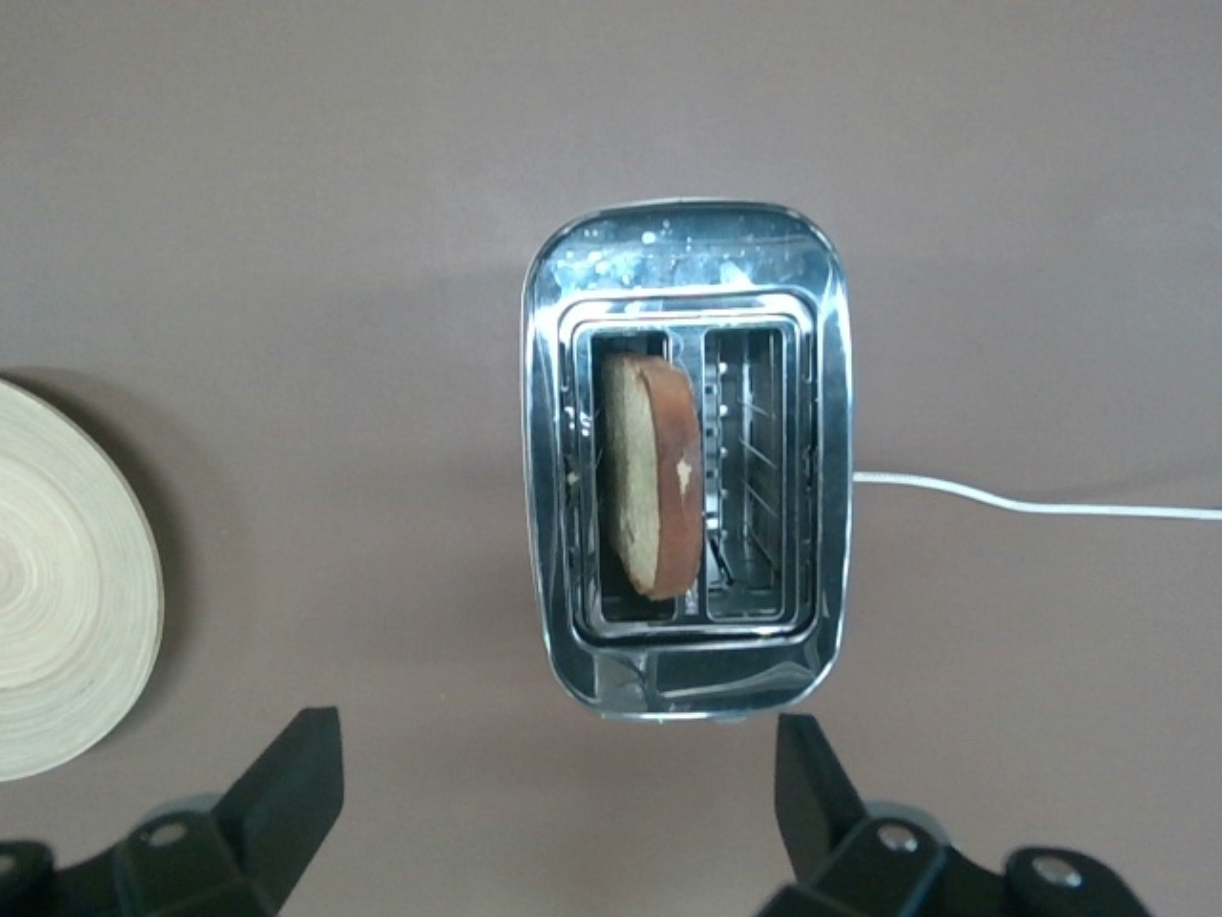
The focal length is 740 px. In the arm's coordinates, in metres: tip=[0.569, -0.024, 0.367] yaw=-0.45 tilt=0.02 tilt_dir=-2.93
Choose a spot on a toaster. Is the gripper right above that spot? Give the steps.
Toaster: pixel (684, 673)
Where the gripper would land: (596, 534)
Error right in the picture ≈ 0.042 m
Error up in the picture ≈ -0.070 m
Picture right, in the arm's axes = (cos(yaw), sin(yaw)) = (cos(-0.45), sin(-0.45)) = (0.900, -0.435)
Picture up, in the arm's axes = (-sin(yaw), cos(yaw)) = (0.435, 0.900)
Move = error right · picture right + error up · picture up = 0.042 · (0.900, -0.435) + (-0.070) · (0.435, 0.900) = (0.007, -0.081) m
Target = tip + move = (0.569, -0.024) + (0.007, -0.081) = (0.576, -0.105) m
Distance to move = √(0.007² + (-0.081)²) = 0.081 m
Lined up (within 0.02 m)? 0.081 ≥ 0.02, so no
